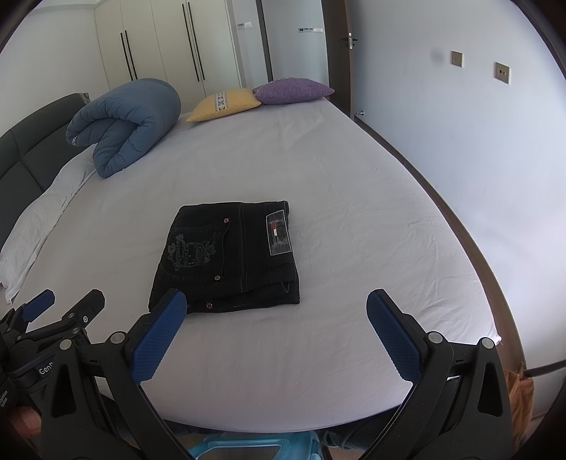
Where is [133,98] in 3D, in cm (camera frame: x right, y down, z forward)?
(-71.0, -66.7, 74.8)

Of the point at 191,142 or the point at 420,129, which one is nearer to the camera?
the point at 191,142

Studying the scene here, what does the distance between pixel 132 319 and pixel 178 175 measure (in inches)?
19.72

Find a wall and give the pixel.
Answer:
[478, 149]

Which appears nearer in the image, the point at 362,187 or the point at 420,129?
the point at 362,187

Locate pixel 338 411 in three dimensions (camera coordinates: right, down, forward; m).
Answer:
(0.073, 0.219, 0.201)

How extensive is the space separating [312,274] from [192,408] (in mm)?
278

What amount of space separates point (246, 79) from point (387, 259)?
306.2cm

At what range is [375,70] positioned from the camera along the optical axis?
1.576m

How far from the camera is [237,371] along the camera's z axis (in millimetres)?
254

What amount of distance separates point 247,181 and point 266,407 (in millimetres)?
500

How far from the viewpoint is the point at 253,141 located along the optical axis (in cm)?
75.2

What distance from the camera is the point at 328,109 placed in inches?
37.85

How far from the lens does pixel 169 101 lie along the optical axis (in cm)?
105.8

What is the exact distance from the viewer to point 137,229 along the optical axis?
501 mm

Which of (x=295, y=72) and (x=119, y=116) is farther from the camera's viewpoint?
(x=295, y=72)

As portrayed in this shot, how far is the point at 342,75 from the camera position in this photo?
2083mm

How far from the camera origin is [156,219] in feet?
1.694
